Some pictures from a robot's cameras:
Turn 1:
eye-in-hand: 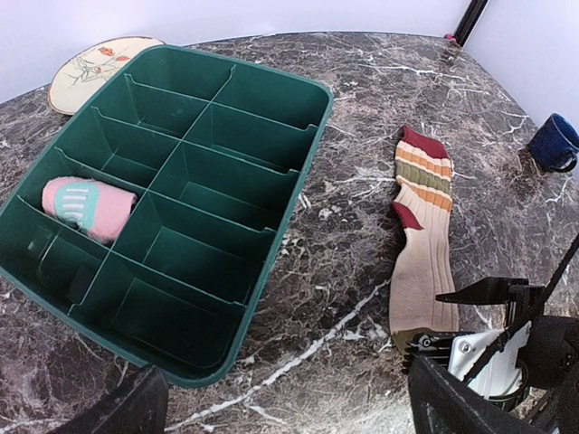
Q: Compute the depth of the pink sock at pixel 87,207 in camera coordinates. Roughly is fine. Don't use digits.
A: twenty-three centimetres
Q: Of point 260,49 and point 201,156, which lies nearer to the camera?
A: point 201,156
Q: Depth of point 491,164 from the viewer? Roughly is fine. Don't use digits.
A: forty-two centimetres
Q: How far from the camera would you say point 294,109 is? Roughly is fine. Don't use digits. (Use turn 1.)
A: thirty-four centimetres
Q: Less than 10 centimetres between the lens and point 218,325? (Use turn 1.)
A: no
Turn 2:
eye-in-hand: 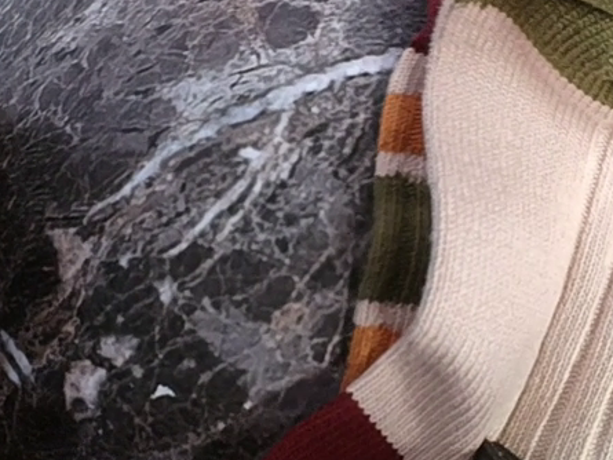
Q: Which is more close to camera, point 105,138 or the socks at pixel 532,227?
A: the socks at pixel 532,227
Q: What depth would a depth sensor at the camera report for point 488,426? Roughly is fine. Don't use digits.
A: nine centimetres
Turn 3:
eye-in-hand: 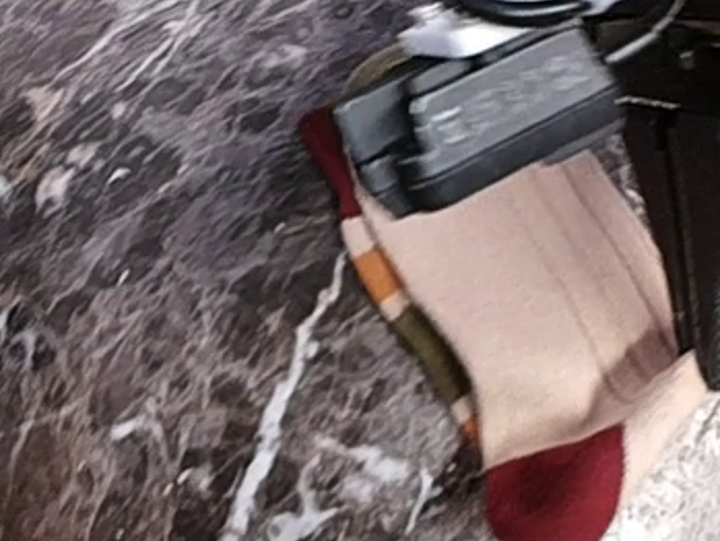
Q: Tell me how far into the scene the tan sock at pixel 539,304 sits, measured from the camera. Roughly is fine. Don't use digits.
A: twenty centimetres
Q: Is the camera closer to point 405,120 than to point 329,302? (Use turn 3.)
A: yes
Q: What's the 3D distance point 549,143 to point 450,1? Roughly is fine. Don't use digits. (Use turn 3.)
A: three centimetres
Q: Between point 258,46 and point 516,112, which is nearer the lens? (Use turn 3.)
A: point 516,112
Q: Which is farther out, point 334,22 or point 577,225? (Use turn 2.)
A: point 334,22
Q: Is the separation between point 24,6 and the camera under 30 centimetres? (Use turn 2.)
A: yes
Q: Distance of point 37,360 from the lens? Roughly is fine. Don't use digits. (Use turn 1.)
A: twenty-one centimetres
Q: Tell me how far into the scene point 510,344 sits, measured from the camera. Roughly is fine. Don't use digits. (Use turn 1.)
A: seventeen centimetres
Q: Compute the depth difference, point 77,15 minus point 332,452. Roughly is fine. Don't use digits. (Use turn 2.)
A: three centimetres
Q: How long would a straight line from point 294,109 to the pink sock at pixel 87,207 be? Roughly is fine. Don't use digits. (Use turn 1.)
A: twenty-four centimetres
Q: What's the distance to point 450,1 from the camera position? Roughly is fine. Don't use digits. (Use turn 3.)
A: twelve centimetres
